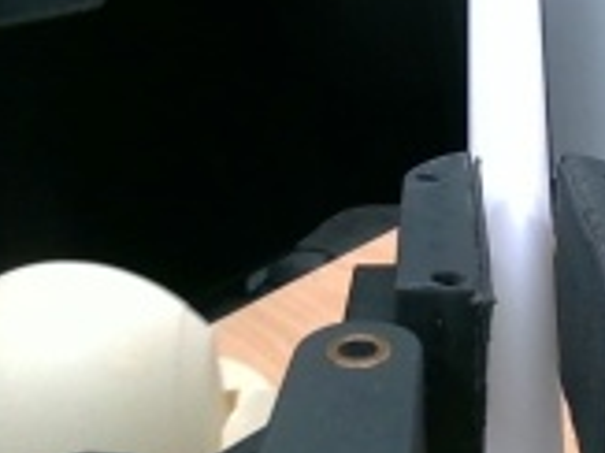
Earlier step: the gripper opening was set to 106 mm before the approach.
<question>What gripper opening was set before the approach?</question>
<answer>106 mm</answer>
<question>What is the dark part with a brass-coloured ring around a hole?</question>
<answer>Part of the gripper</answer>
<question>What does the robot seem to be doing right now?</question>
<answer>Gripping or closing in on a white object</answer>
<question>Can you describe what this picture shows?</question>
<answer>A close view of dark gripper parts beside a smooth white upright object, with a rounded cream-coloured object at the lower left and a wood-toned surface behind.</answer>
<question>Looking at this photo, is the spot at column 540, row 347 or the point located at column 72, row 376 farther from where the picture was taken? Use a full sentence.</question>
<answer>Ranking the spot at column 540, row 347 and the point located at column 72, row 376 by depth, the farther comes out as the point located at column 72, row 376.</answer>
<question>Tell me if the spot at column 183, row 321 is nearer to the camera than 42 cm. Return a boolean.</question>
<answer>True</answer>
